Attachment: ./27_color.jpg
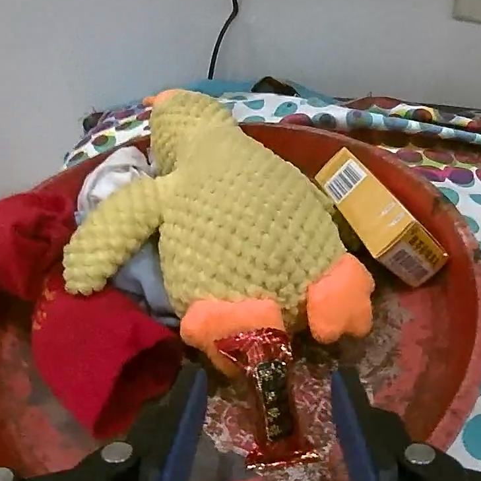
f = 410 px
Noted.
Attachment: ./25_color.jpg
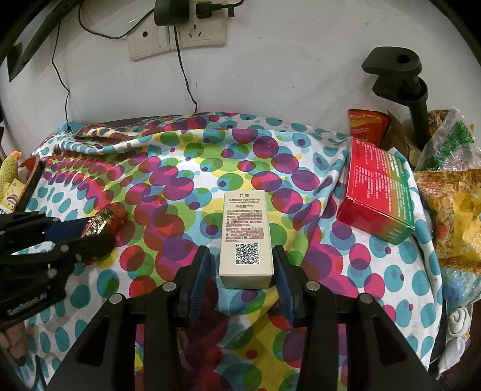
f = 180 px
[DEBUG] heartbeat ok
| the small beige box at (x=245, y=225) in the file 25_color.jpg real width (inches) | 1.1 |
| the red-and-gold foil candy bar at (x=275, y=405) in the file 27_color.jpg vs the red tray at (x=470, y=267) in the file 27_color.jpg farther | red tray |
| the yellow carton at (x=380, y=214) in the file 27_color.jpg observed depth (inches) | 8.6 |
